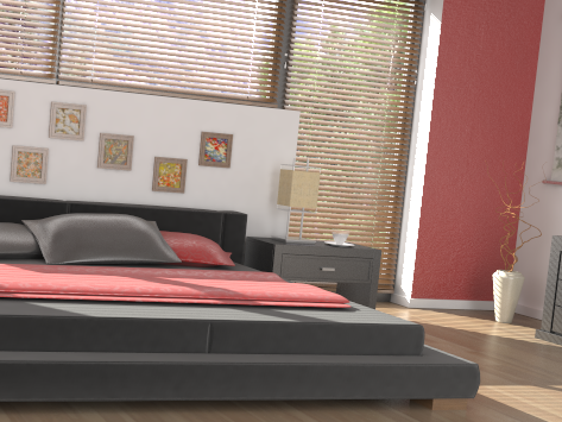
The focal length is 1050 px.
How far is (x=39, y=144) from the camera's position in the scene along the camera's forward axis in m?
5.77

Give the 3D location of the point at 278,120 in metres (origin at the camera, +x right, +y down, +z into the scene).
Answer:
(-0.02, -0.54, 6.40)

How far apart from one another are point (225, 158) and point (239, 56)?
2.33 feet

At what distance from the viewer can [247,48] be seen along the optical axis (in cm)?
664

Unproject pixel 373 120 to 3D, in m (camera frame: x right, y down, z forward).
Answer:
(0.60, -0.59, 7.04)

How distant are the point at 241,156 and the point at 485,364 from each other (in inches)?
77.4

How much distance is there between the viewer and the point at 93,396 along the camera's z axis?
348 cm

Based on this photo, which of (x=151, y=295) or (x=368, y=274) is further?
(x=368, y=274)

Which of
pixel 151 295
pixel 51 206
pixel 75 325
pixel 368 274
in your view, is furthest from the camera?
pixel 368 274

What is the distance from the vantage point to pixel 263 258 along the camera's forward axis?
6.10 metres

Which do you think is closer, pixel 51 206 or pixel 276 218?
pixel 51 206

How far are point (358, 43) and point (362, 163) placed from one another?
78 cm

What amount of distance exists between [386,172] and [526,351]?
1778 mm

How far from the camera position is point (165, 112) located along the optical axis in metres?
6.08

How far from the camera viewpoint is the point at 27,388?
11.1ft

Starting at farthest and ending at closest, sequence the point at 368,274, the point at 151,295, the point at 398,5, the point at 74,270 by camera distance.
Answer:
1. the point at 398,5
2. the point at 368,274
3. the point at 74,270
4. the point at 151,295

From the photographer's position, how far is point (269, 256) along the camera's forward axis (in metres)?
6.04

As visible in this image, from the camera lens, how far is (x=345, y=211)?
6.99 metres

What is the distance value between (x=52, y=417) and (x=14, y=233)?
186cm

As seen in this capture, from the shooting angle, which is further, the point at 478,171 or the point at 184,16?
the point at 478,171

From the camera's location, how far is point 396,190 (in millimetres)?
7126

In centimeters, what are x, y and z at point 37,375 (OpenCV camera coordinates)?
(-80, 54, 339)

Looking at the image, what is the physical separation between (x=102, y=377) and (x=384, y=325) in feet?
3.95
